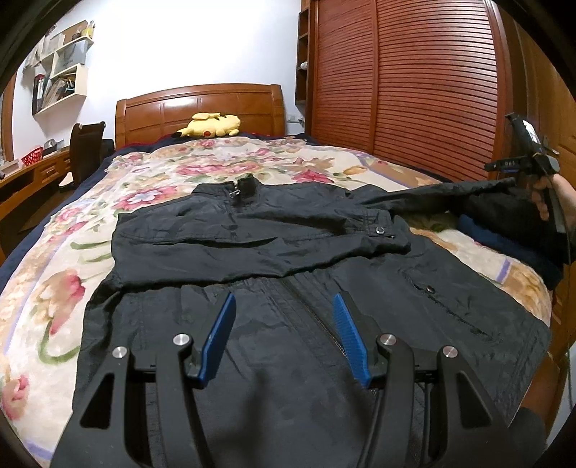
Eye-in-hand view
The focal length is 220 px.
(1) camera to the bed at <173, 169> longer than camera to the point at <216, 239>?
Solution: Yes.
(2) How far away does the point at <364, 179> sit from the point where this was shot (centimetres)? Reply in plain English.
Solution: The z-distance from the camera to the point at <364, 179> is 68.4 cm.
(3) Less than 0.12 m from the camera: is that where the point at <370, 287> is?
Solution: No.
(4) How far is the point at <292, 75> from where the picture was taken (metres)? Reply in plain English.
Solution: In camera coordinates, the point at <292, 75> has a depth of 1.672 m.
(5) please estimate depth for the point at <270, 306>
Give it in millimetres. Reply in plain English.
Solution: Along the camera's viewing axis, the point at <270, 306> is 216 mm out.
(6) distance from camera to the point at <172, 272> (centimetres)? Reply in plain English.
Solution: From where the picture was taken, the point at <172, 272> is about 26.3 cm away.
